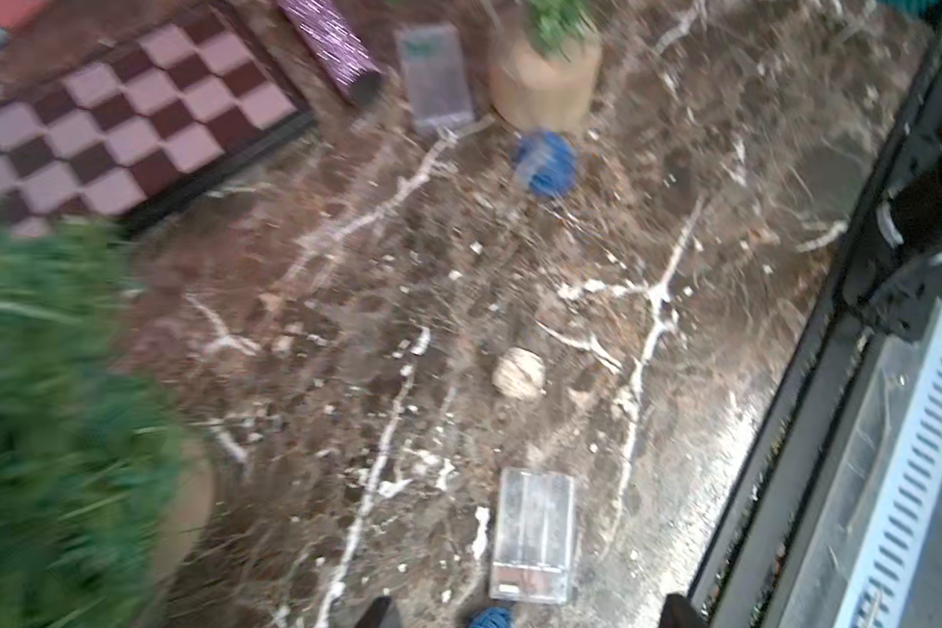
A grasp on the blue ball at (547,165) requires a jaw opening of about 6 centimetres.
